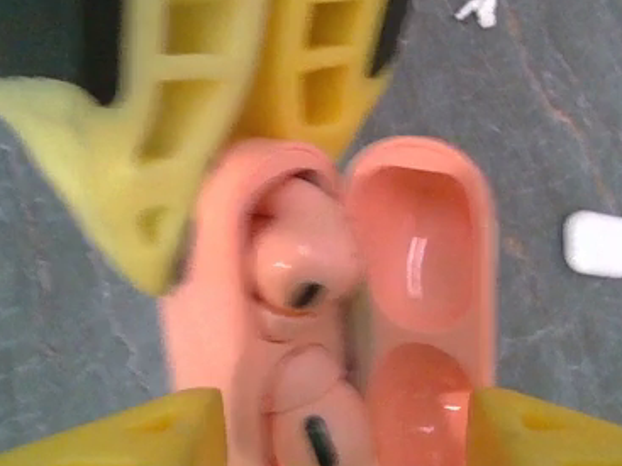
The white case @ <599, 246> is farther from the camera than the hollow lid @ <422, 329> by 35.6 cm.
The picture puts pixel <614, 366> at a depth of 47.2 cm.
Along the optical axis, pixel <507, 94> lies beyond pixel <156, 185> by 37.4 cm.
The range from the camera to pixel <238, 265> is 9.0 cm.
